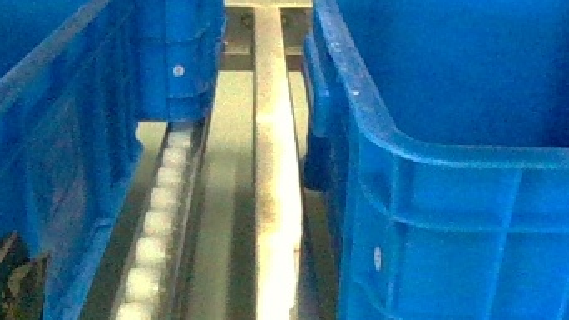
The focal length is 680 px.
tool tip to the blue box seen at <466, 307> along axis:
4.2 inches
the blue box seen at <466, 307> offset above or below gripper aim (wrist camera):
down 5.0 inches
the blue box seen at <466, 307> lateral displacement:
right 2.8 inches
